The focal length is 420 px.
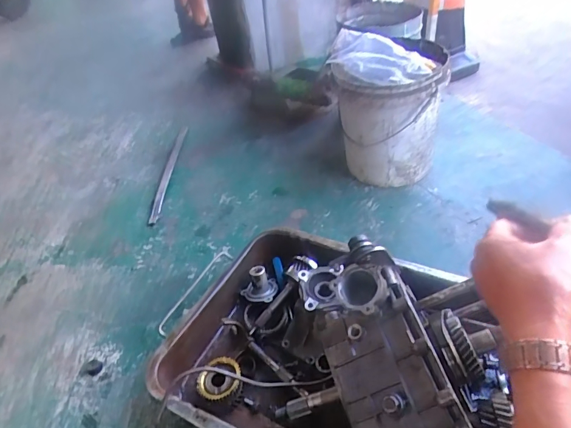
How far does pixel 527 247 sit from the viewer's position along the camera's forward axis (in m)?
0.318

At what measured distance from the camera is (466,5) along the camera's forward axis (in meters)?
1.805

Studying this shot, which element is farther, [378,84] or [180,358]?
[378,84]

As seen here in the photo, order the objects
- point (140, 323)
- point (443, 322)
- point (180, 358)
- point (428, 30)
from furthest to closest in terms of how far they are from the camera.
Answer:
point (428, 30) > point (140, 323) > point (180, 358) > point (443, 322)

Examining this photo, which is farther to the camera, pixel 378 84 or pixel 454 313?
pixel 378 84

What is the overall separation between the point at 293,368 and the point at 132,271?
0.509 metres

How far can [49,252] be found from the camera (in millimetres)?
1150

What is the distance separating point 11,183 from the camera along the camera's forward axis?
55.73 inches

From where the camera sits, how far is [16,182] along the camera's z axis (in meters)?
1.425

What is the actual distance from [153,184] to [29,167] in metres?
0.530

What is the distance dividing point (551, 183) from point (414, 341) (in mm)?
803

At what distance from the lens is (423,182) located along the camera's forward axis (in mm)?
1171

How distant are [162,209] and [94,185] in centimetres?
25.9

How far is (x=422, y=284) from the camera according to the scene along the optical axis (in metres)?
0.782

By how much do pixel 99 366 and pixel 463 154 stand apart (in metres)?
1.088

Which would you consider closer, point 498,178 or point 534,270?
point 534,270

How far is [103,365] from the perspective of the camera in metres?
0.863

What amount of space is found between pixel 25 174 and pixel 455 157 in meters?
1.424

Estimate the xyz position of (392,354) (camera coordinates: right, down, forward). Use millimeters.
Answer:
(155, 205, 607)

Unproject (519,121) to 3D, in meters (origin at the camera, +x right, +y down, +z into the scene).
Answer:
(0.812, -0.322, 1.446)

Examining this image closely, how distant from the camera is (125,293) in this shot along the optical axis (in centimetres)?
100.6

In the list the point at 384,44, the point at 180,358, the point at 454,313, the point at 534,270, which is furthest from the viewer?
the point at 384,44

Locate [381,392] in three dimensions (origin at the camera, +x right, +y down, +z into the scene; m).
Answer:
(0.137, 0.253, 0.591)
